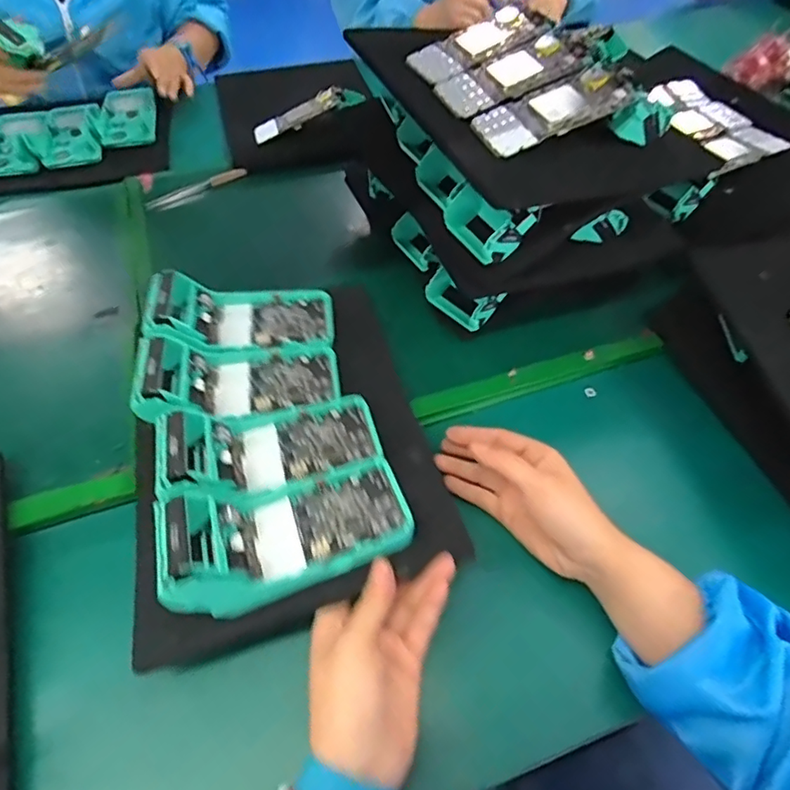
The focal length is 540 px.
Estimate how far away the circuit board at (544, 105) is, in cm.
47.4
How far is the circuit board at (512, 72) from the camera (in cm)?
51.0
